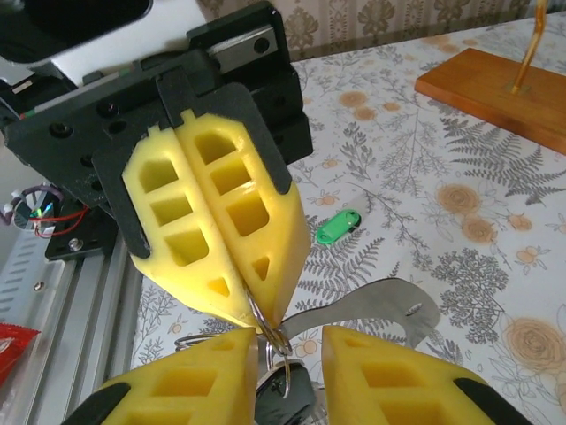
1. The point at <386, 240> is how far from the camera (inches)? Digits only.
12.8
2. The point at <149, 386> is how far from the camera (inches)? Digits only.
2.5
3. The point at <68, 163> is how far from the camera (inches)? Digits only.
4.7
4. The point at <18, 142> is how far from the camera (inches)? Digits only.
4.3
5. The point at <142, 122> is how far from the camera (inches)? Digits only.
4.4
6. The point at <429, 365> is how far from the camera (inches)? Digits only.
2.7
